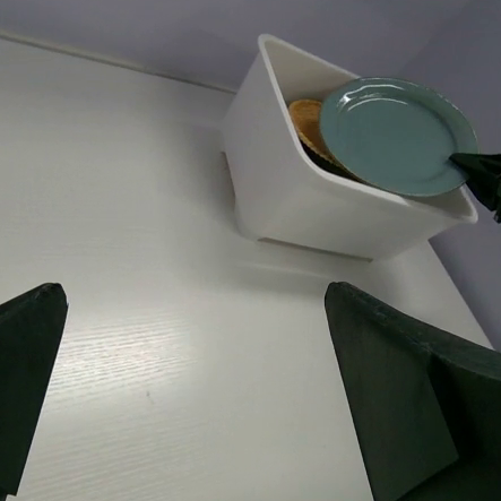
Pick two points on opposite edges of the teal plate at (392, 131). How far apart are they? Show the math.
Physical size ≈ 17.9 cm
Opposite edges: (321, 110), (450, 153)
Size in pixels = √((450 - 321)² + (153 - 110)²) = 136 px
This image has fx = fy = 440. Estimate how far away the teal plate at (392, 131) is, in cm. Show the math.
Depth = focal length × physical size / size in pixels = 440 × 17.9 / 136 = 57.9 cm
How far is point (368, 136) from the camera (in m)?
0.602
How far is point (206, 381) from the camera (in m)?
0.462
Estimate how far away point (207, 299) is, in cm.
52.3
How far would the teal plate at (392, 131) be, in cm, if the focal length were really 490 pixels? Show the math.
Depth = focal length × physical size / size in pixels = 490 × 17.9 / 136 = 64.5 cm
